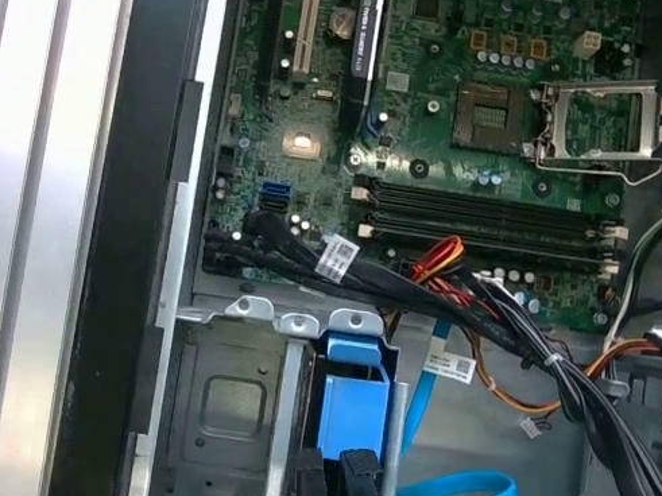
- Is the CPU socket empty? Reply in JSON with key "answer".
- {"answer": "yes"}
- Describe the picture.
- It looks down into an open computer case, with a circuit board, bundled cables, metal brackets and a bright blue plastic part near two dark gripper tips.
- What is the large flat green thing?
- It is a computer motherboard.
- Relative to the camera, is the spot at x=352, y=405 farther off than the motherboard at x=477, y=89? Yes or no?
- no
